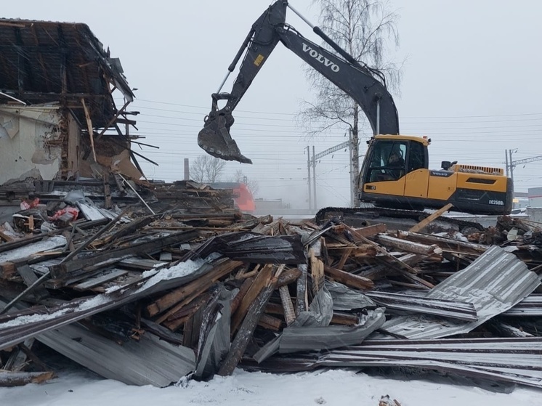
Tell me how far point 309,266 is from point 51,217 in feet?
17.5

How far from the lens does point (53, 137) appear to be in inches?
517

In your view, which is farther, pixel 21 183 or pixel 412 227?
pixel 21 183

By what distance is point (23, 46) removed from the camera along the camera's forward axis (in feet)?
41.9

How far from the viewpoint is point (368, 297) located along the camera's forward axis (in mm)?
5309

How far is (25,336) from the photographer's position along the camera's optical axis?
11.1 feet

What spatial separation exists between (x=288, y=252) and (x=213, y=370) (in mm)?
1437

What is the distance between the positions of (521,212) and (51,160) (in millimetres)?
24618

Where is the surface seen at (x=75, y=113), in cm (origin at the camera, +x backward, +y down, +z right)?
(-1457, -298, -650)

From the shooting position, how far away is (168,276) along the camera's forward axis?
4.51m

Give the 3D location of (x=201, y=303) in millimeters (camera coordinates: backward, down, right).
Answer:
(-4426, 1015, -702)

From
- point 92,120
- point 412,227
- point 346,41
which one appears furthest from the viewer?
point 346,41

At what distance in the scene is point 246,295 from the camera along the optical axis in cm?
477

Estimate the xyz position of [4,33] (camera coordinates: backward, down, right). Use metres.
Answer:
(-12.27, -4.75, -7.47)

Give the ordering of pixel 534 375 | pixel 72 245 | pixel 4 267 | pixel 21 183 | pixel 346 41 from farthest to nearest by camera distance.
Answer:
pixel 346 41 → pixel 21 183 → pixel 72 245 → pixel 4 267 → pixel 534 375

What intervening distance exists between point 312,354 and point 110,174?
9541mm

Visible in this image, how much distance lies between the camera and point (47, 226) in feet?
24.0

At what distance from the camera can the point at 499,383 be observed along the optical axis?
3.84 m

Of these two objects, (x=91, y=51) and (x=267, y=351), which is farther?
(x=91, y=51)

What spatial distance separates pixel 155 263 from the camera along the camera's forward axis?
5047mm

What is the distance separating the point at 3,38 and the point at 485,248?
44.2 ft

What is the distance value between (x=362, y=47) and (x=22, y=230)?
57.5 ft

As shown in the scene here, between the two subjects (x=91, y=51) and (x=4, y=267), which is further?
(x=91, y=51)
